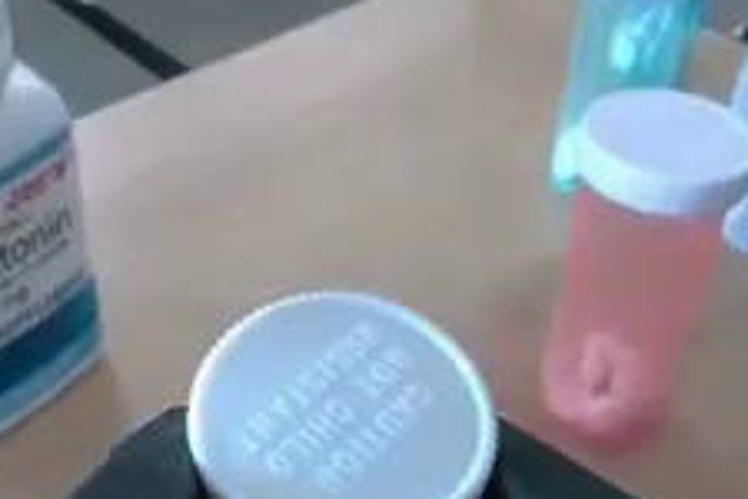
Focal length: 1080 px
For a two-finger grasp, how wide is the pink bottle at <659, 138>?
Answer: 2.4 centimetres
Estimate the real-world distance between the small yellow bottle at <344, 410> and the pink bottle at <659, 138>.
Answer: 9.3 centimetres
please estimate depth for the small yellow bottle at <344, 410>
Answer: 9.6 centimetres
